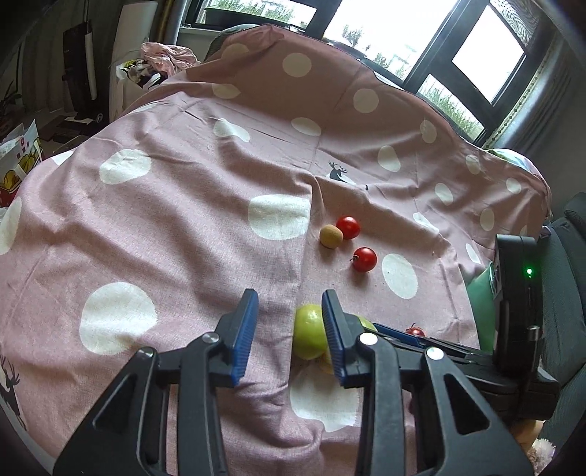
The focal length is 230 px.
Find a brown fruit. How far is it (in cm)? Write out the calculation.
Position in the image: (330, 237)
Endpoints: (321, 228), (339, 245)
Span in pixels = sqrt((339 - 321)^2 + (245 - 228)^2) = 25 px
True span: about 2.8 cm
Distance = focal length * true span / span in pixels = 230 * 2.8 / 25 = 25.8 cm
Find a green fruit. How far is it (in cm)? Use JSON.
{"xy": [310, 335], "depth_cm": 14.9}
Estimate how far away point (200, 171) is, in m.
0.227
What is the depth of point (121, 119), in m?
0.243
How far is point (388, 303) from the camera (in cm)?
23.8
